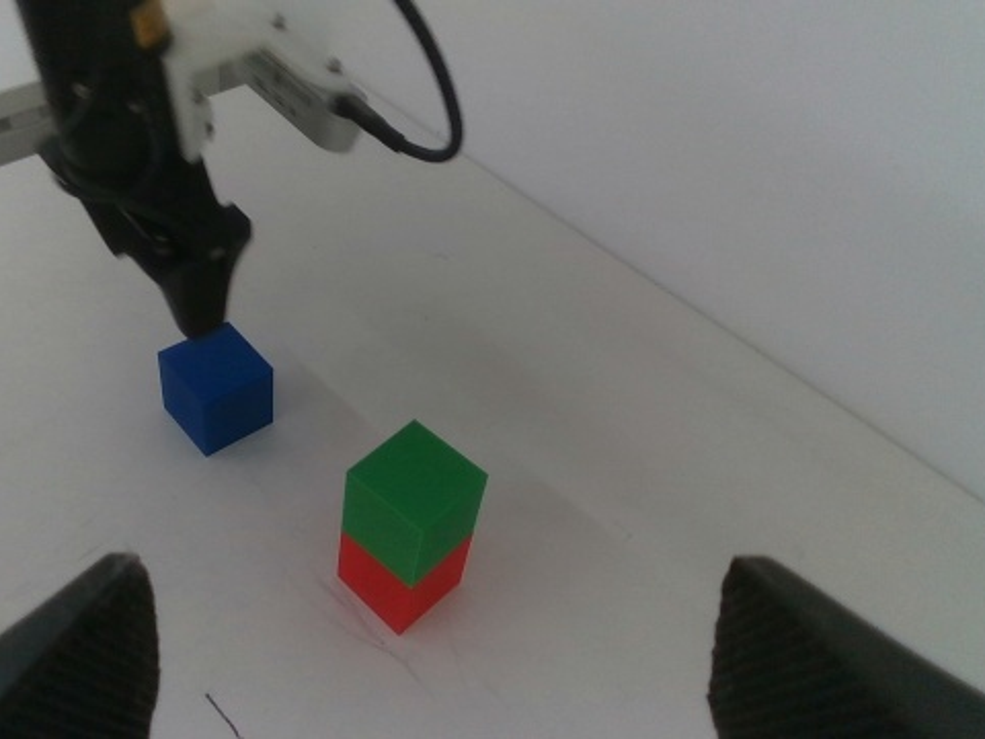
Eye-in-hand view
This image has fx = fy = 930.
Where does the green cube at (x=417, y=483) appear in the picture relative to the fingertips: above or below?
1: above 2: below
1
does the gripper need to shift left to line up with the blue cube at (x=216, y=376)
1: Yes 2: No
1
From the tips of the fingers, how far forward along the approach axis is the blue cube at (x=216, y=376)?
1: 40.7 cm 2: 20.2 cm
1
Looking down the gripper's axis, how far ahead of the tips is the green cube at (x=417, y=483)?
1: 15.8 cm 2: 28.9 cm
2
